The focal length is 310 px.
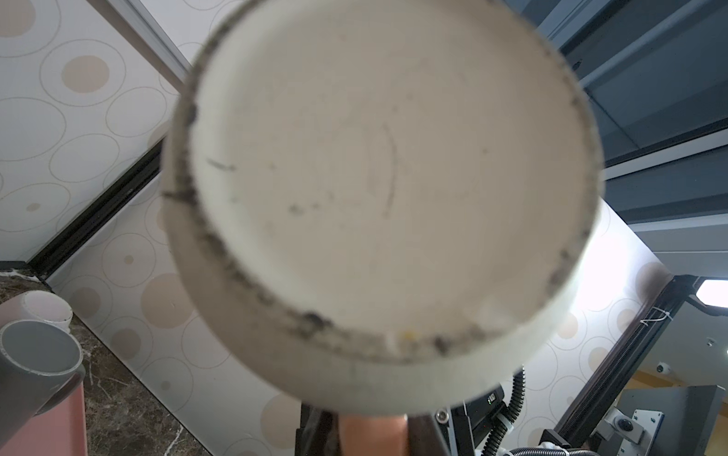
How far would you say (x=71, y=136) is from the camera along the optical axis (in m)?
0.500

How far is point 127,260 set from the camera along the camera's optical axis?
648 millimetres

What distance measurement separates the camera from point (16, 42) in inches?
14.55

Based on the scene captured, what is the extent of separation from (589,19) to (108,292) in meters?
2.808

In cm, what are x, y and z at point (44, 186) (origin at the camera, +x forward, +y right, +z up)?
(52.3, -52.3, 6.4)

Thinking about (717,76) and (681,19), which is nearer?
(681,19)

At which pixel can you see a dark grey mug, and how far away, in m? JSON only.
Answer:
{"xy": [5, 386], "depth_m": 0.294}

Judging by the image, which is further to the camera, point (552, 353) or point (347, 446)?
point (552, 353)

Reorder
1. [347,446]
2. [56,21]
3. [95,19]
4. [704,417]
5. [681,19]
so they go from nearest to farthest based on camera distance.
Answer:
[347,446], [56,21], [95,19], [704,417], [681,19]

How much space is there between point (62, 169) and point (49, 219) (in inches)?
4.41

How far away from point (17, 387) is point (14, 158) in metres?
0.333

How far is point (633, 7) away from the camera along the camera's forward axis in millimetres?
2092

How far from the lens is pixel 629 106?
8.190ft

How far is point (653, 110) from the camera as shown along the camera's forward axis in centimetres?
238.0

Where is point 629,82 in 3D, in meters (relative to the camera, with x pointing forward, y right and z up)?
(2.376, 2.084, 1.065)

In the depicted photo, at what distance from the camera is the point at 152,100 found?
1.852ft

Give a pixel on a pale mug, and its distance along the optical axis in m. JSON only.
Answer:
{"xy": [47, 306], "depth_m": 0.388}

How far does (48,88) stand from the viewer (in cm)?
42.7

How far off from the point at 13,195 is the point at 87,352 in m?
0.255
